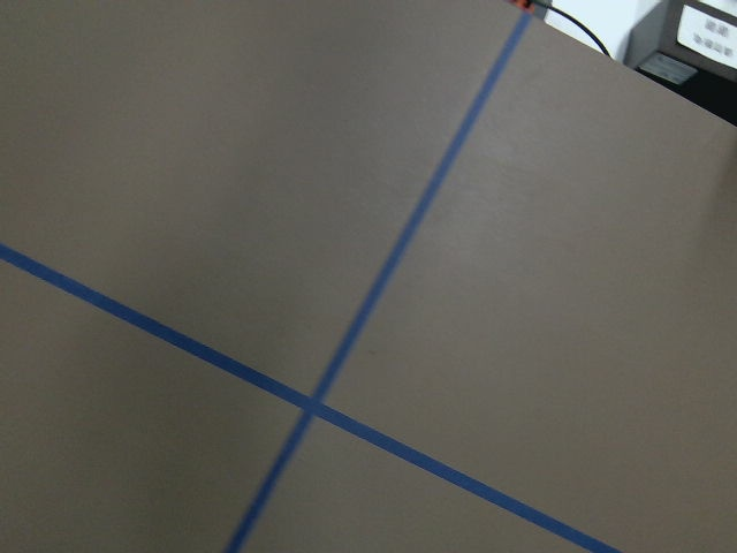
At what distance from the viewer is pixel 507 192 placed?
1.488ft

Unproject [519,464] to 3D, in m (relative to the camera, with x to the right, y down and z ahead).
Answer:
(0.119, 0.150, 0.418)

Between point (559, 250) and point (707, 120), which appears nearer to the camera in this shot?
point (559, 250)

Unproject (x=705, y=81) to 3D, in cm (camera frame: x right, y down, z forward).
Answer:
(35.7, -20.5, 56.1)

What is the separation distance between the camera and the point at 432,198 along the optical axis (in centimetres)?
44.4

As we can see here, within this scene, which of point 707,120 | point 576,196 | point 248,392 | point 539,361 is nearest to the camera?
point 248,392

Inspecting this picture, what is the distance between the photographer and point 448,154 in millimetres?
452

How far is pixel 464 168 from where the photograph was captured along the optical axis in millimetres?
452

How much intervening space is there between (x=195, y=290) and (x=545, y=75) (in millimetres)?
356

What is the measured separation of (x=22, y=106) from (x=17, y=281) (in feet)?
0.451

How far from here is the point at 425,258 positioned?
43.5 centimetres

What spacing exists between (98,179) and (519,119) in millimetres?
352

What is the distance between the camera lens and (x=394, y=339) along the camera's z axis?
0.420 m

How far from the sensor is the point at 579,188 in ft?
1.521

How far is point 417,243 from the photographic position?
0.436m

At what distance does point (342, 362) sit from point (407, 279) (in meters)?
0.084

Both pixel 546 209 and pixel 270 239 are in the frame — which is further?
pixel 546 209

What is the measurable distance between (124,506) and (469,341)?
11.07 inches

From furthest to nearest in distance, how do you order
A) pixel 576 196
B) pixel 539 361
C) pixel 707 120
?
pixel 707 120
pixel 576 196
pixel 539 361

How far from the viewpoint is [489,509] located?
41.0 centimetres

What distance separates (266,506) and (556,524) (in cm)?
22.5

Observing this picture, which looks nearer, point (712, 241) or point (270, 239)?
point (270, 239)

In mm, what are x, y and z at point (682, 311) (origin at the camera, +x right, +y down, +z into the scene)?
(271, 32, 458)
